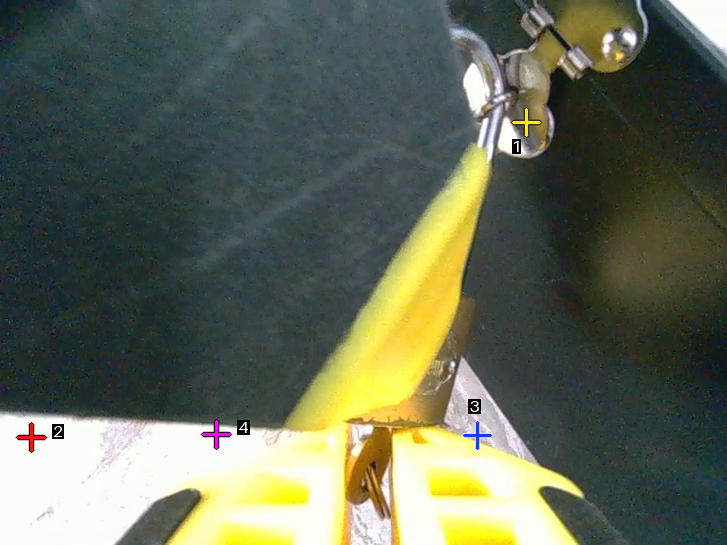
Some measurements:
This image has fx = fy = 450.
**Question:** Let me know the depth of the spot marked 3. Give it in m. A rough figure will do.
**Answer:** 0.17 m

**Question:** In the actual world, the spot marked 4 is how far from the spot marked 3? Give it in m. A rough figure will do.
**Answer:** 0.09 m

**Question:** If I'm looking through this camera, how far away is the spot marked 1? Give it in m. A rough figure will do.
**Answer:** 0.12 m

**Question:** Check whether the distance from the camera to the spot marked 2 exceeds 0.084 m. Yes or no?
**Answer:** yes

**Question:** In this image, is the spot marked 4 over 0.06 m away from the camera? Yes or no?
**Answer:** yes

